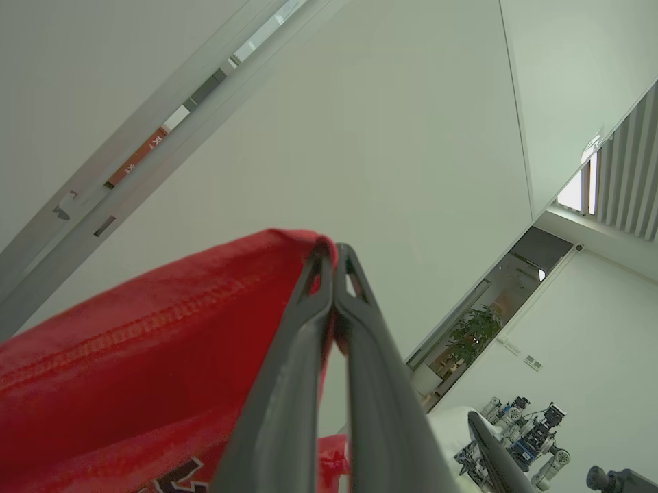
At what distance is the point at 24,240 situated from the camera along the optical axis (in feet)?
1.251

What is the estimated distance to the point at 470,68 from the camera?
0.652 metres

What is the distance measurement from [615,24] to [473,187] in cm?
60.6

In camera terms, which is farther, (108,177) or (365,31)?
(365,31)

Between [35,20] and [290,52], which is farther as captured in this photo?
[290,52]

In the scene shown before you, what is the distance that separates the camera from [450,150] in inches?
28.56

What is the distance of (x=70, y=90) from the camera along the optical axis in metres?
0.343

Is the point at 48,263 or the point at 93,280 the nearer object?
the point at 48,263

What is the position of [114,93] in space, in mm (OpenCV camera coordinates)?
(-244, -175, 366)

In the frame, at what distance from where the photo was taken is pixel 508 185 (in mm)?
926

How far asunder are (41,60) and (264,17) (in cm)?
25.5

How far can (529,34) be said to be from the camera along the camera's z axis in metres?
0.695

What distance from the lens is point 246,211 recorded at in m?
0.528

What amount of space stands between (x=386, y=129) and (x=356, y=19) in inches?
7.27

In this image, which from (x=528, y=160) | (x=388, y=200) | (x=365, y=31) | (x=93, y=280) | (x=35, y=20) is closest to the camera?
(x=35, y=20)

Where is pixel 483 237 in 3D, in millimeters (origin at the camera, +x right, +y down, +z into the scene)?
(445, -26, 972)

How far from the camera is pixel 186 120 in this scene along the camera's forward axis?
0.421 m

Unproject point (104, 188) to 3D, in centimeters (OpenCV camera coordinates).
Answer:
(-28.0, -7.2, 40.5)

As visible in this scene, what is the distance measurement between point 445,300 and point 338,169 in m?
0.624

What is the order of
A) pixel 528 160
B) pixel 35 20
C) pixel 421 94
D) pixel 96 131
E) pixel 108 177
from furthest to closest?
pixel 528 160 → pixel 421 94 → pixel 108 177 → pixel 96 131 → pixel 35 20

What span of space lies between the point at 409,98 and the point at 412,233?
11.93 inches

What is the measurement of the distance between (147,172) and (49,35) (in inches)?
6.65

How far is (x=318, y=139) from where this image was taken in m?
0.541
